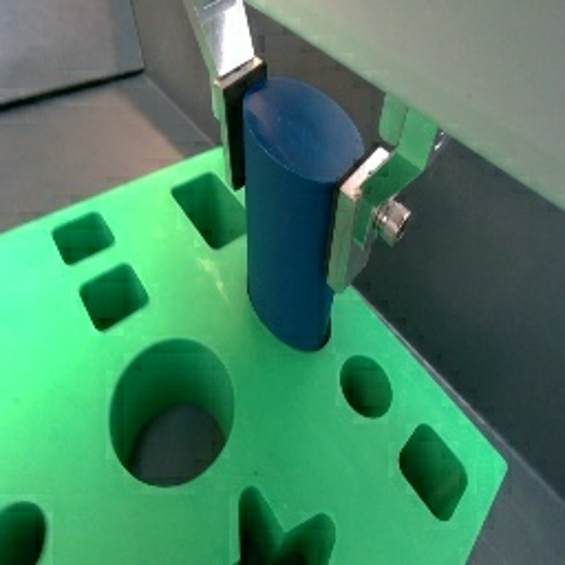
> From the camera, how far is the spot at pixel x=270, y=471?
The distance between the lens and the spot at pixel x=270, y=471 is 14.2 centimetres.
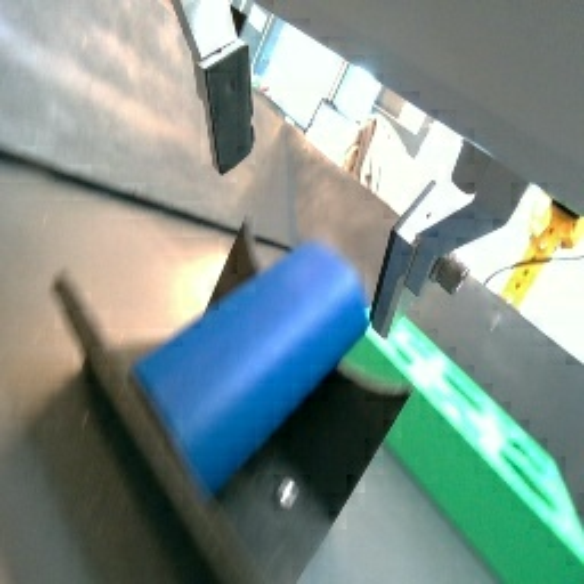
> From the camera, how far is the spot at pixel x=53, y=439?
The distance between the lens and the spot at pixel x=53, y=439 is 13.5 centimetres.
